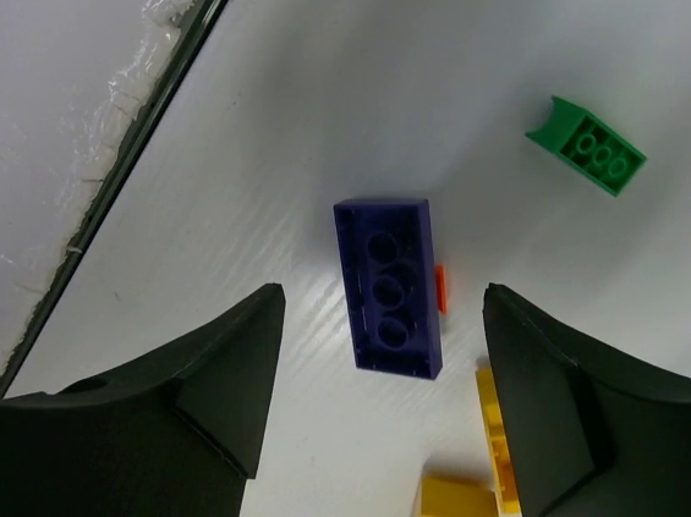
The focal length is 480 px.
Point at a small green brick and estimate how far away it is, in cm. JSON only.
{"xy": [572, 135], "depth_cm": 14.7}
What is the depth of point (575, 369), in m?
0.084
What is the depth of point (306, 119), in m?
0.166
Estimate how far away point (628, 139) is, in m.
0.160
